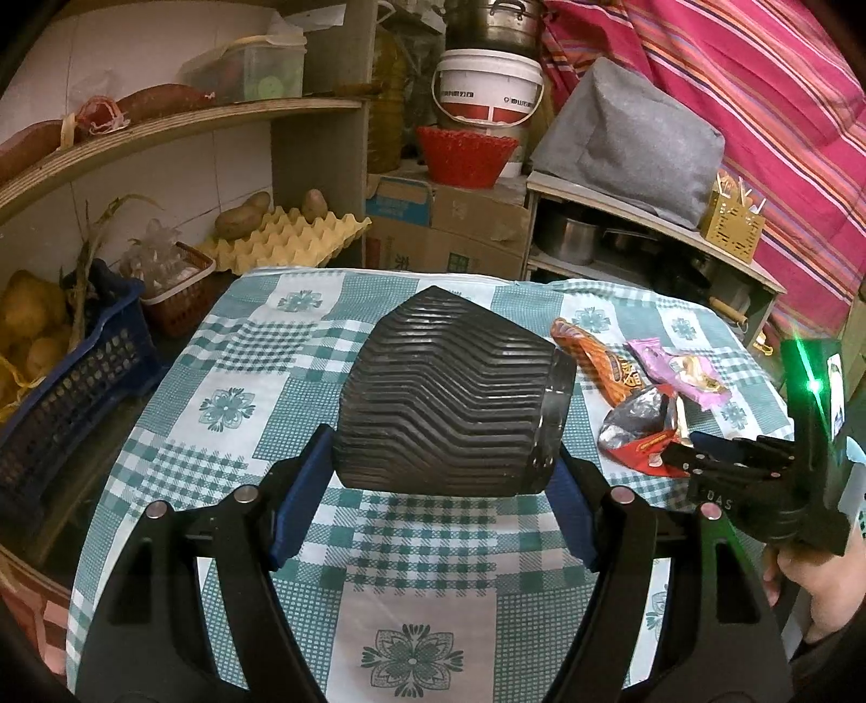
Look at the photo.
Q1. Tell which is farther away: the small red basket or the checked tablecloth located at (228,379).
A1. The small red basket.

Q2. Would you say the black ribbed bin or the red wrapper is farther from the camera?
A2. The red wrapper.

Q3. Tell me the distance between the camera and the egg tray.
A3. 580 millimeters.

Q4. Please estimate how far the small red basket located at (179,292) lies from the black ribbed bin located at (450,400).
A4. 422 millimeters.

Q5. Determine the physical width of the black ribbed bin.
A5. 71 millimeters.

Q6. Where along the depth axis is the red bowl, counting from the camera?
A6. 622 millimeters.

